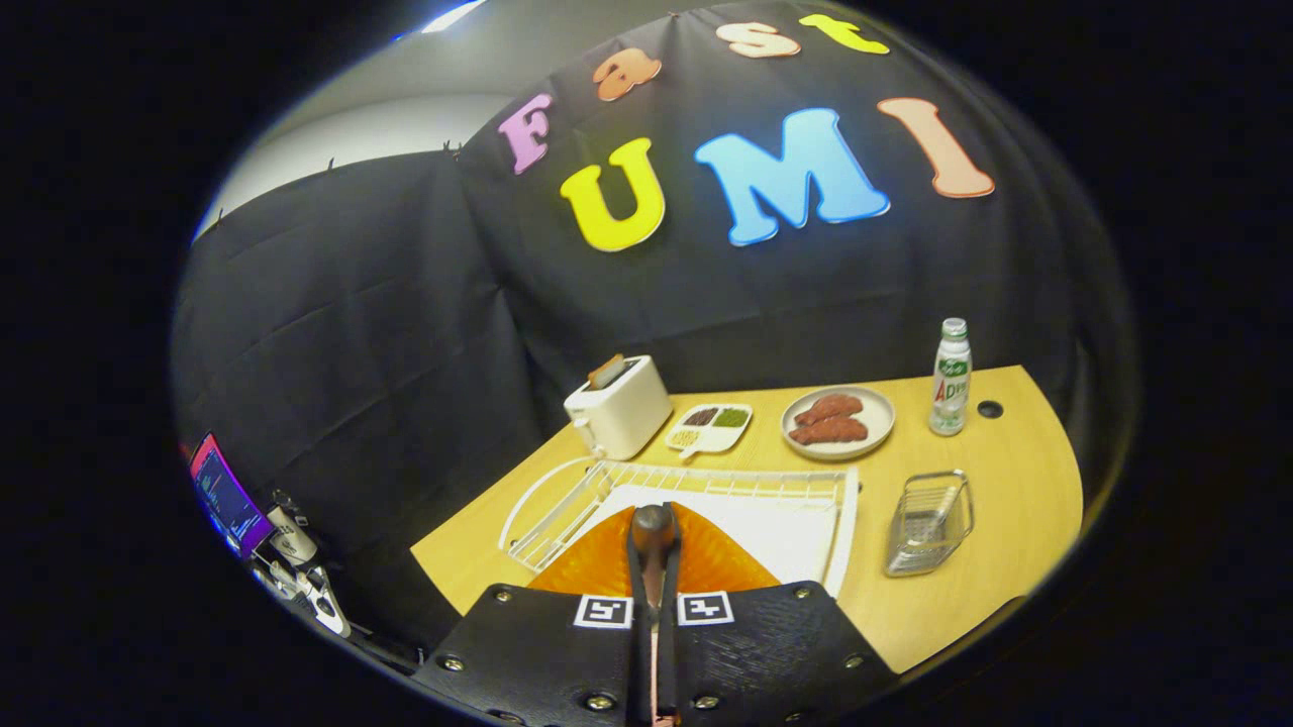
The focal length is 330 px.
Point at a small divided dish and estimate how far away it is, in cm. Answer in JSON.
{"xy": [720, 420], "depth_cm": 66.2}
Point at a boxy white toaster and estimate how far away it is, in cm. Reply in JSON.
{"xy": [621, 412], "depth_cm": 62.7}
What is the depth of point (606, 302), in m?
0.88
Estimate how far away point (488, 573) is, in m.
0.38
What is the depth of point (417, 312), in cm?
86.3
